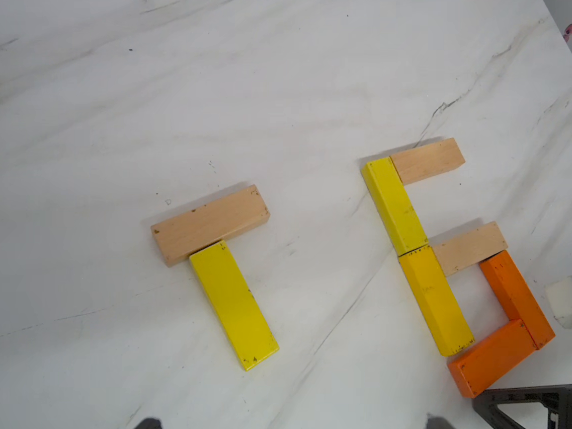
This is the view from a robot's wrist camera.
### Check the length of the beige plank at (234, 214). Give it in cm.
8.8

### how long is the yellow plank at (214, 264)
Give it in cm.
8.9

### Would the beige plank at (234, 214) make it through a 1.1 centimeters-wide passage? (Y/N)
N

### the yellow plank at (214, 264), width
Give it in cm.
2.9

